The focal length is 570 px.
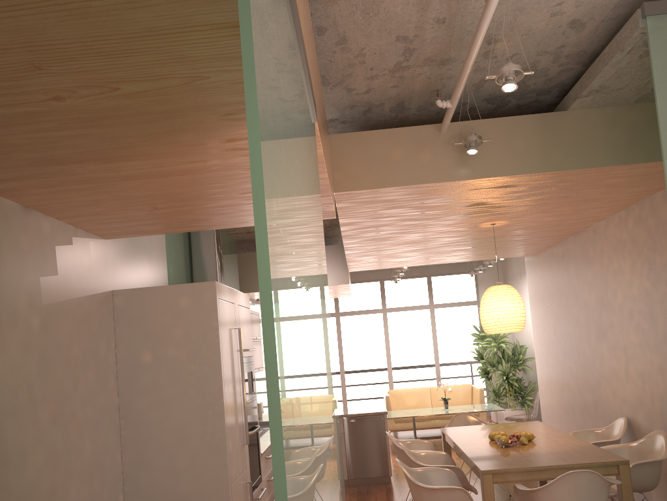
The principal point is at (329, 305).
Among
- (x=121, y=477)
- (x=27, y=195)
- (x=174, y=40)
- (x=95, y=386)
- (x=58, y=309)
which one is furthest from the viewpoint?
(x=121, y=477)

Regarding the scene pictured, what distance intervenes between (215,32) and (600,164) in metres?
3.08

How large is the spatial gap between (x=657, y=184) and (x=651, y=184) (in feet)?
0.21

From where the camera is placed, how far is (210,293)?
3.91m

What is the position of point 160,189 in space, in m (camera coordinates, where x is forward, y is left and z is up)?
(2.87, 0.84, 0.58)

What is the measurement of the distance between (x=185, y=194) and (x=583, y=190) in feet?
10.0

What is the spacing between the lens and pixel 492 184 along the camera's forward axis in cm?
399

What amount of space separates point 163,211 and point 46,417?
1275mm

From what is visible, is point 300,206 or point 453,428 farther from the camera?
point 453,428

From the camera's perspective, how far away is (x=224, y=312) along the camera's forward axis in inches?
161

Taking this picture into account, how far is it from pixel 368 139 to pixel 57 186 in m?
2.02

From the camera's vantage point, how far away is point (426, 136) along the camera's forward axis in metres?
3.85

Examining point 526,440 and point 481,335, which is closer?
point 526,440

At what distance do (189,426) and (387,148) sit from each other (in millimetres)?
2287

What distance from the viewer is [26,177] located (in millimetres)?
2536

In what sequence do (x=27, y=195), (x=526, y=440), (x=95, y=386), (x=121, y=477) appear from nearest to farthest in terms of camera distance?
(x=27, y=195)
(x=95, y=386)
(x=121, y=477)
(x=526, y=440)

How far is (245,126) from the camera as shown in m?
2.17

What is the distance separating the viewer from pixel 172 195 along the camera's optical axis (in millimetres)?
2994

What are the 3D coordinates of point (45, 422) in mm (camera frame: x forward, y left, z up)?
(2997, 1478, -604)

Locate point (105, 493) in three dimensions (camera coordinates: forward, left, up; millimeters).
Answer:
(3599, 1400, -1169)

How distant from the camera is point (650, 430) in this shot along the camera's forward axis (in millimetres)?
5111

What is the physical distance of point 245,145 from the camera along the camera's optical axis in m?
2.37

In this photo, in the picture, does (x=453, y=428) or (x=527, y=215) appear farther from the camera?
(x=453, y=428)
